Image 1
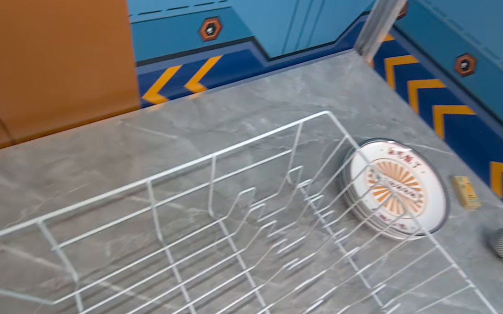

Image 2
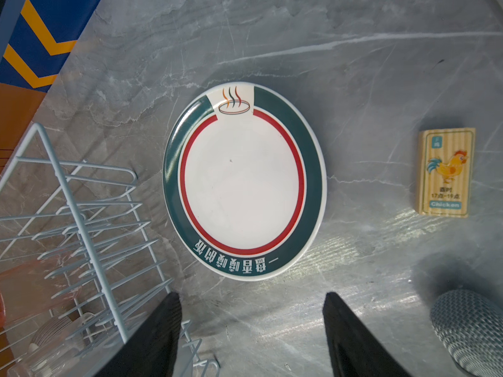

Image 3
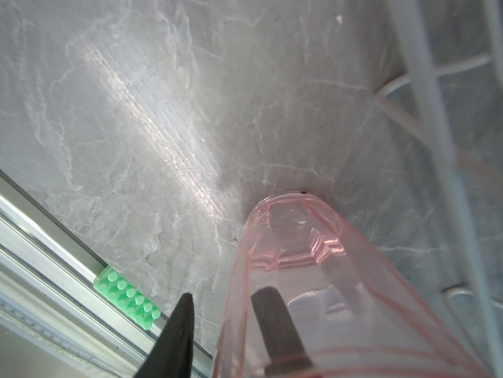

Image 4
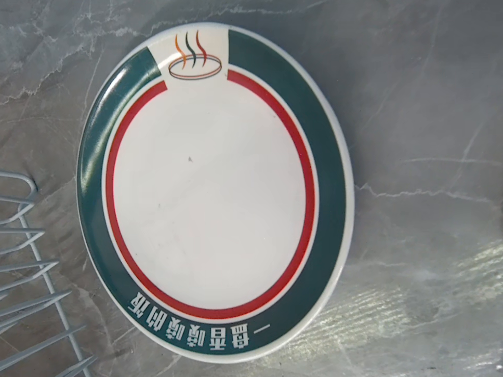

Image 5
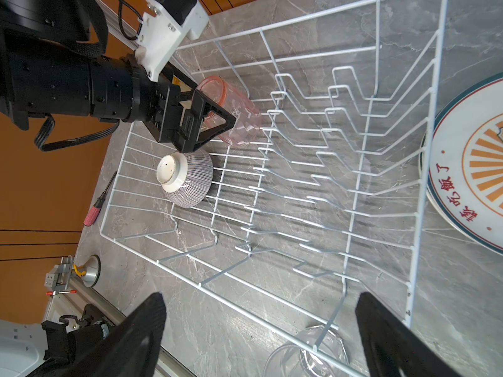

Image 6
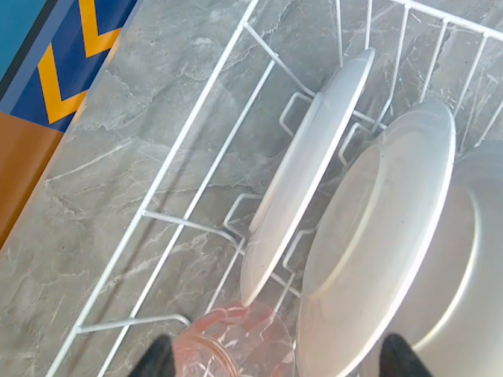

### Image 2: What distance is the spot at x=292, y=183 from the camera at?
~20.0 centimetres

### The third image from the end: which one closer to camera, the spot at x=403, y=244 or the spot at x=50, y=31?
the spot at x=403, y=244

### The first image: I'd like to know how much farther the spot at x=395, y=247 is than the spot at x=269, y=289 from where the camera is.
~7.1 centimetres

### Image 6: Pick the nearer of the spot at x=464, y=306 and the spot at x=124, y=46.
the spot at x=464, y=306

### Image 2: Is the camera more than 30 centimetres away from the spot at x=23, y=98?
yes

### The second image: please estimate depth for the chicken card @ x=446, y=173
~14.9 centimetres

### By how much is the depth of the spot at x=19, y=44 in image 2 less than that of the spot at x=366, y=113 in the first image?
34.4 centimetres

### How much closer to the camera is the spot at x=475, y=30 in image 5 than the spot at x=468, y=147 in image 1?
45.4 centimetres

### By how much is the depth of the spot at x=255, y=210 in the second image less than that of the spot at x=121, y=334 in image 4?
4.4 centimetres

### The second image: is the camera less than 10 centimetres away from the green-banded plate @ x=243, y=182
no

